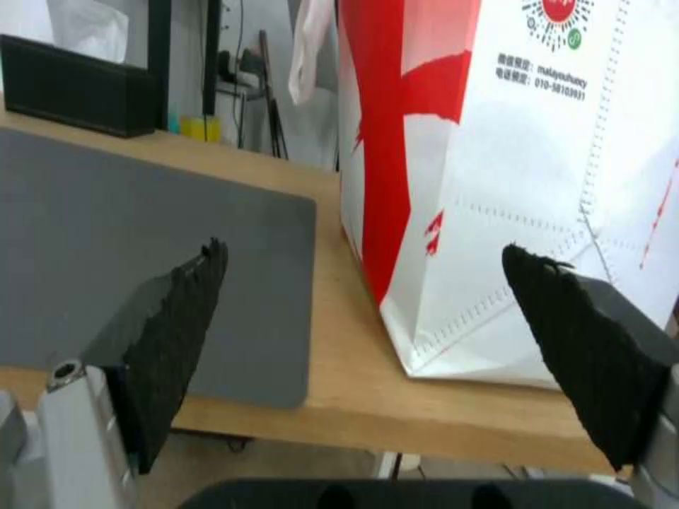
The distance between the camera and the surface at x=212, y=254 comes out to 11.5 cm.
Judging by eye, the surface at x=631, y=360 is 7.9 cm from the camera.
The surface at x=115, y=68 is at a depth of 59.6 cm.
In camera coordinates, the surface at x=624, y=250 has a depth of 22.4 cm.
Depth-wise, of the surface at x=610, y=165 and the surface at x=354, y=85, the nearer is the surface at x=610, y=165.
The depth of the surface at x=616, y=367 is 8.2 cm.
The distance from the surface at x=610, y=165 to the surface at x=631, y=360 is 18.0 cm.
